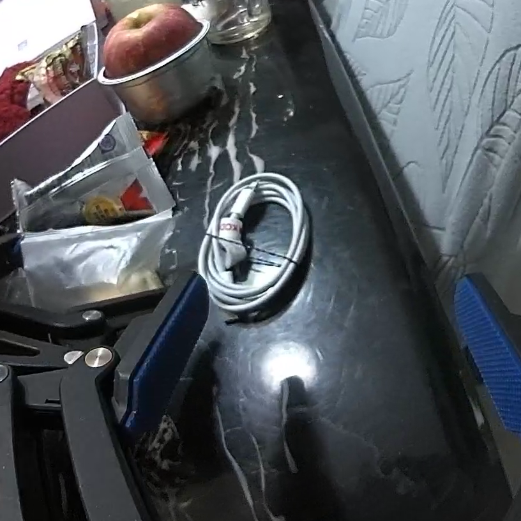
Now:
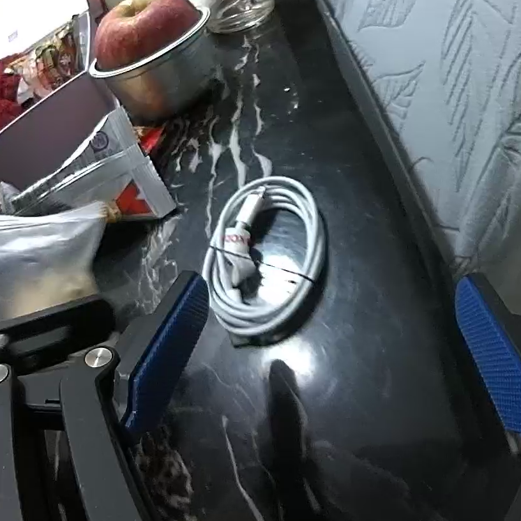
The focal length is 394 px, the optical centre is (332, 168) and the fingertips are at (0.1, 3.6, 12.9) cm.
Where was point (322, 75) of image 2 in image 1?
[316, 84]
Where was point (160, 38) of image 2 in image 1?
[164, 49]
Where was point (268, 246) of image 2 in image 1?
[260, 235]
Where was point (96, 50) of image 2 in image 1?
[104, 59]
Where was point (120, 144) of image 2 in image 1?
[126, 146]
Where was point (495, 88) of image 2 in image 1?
[475, 94]
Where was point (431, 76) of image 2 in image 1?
[419, 84]
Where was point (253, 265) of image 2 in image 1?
[244, 250]
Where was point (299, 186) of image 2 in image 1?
[287, 181]
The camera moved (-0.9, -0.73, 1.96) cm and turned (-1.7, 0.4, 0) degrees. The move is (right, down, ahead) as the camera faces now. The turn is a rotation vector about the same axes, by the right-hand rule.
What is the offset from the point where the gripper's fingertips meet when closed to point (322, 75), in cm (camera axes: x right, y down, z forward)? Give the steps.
In image 1: (316, 84)
Lens distortion: small
Without the rotation = (316, 84) rotated by (1.7, -0.4, 0) degrees = (313, 72)
Parallax in x = 313 - 322 = -9 px, too small to triangulate
Depth ≈ 26.5 cm
Right of the camera = (x - centre x) × depth / focal length = (322 - 332) × 26.5 / 394 = -0.7 cm
Down from the camera = (y - centre y) × depth / focal length = (75 - 168) × 26.5 / 394 = -6.3 cm
From the fingertips = (right, down, depth) - fingertips = (-0.7, -6.3, 26.5) - (0.1, 3.6, 12.9) = (-0.8, -9.9, 13.6) cm
Between the fingers? no
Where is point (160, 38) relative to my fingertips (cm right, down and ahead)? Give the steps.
In image 1: (164, 49)
Lens distortion: too large to triangulate
Depth ≈ 22.1 cm
Right of the camera ≈ -10.8 cm
Down from the camera ≈ -8.1 cm
From the fingertips = (right, down, depth) - fingertips = (-10.8, -8.1, 22.1) - (0.1, 3.6, 12.9) = (-10.9, -11.7, 9.2) cm
Between the fingers? no
